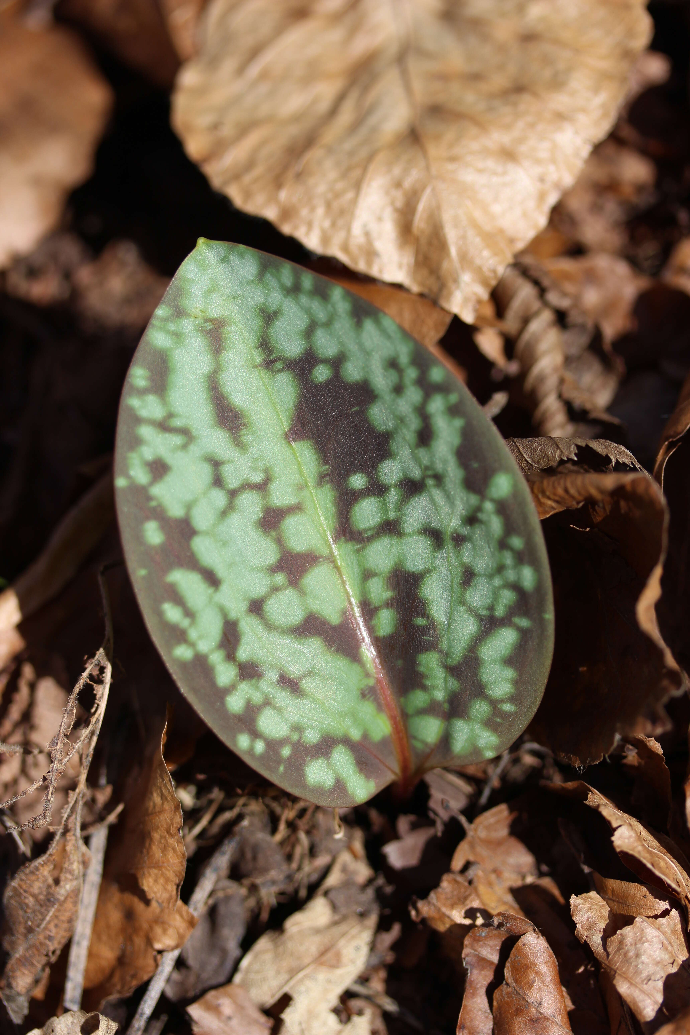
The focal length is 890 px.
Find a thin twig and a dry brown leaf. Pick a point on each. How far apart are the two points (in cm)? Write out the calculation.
Thin twig: pixel (95, 838), depth ≈ 12.0 cm
Dry brown leaf: pixel (601, 594), depth ≈ 10.7 cm
Gap across the image ≈ 7.3 cm
Depth gap = 12.0 - 10.7 = 1.3 cm
Distance = √(gap across the image² + depth gap²) = √(7.3² + 1.3²) = 7.4 cm
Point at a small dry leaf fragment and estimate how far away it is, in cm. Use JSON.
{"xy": [140, 889], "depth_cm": 11.5}
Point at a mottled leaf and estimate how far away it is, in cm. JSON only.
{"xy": [327, 531], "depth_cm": 10.2}
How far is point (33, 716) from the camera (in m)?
0.134
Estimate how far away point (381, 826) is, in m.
0.125
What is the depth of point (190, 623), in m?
0.098
